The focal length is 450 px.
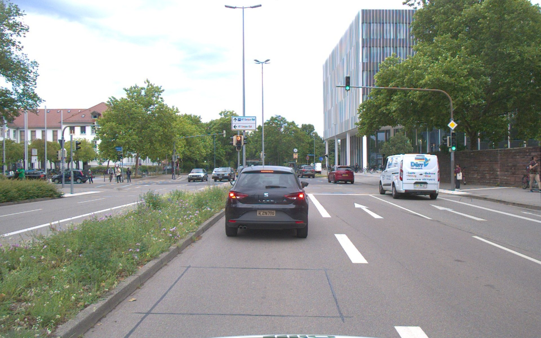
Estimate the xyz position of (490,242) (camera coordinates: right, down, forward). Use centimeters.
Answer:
(433, 147, 916)

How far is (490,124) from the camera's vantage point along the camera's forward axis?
3266cm

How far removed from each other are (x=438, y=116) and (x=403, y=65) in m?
4.21

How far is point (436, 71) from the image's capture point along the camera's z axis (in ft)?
95.6

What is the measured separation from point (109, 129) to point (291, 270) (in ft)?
179

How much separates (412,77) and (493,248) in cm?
2367

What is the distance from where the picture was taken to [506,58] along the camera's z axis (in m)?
30.0

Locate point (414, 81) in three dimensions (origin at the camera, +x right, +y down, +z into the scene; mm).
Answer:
(9315, -5375, 30387)

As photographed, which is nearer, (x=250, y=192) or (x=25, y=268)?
(x=25, y=268)

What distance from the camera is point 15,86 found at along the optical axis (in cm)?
4029

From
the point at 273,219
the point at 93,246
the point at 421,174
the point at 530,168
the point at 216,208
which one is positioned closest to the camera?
the point at 93,246

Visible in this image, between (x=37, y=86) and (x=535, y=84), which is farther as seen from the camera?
(x=37, y=86)

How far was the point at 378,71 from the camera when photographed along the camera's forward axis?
110ft

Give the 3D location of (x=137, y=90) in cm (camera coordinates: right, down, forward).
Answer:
(-1929, -1015, 6367)

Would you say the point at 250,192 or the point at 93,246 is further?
the point at 250,192

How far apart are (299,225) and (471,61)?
25.9 meters

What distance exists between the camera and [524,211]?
50.6ft

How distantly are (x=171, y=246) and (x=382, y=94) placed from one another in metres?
28.8

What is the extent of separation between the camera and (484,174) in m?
30.7

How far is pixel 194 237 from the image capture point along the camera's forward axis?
28.7 ft

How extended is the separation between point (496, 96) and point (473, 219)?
2642cm

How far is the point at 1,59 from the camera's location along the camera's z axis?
33.9 meters

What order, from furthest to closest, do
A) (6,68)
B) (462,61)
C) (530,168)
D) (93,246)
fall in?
(6,68), (462,61), (530,168), (93,246)
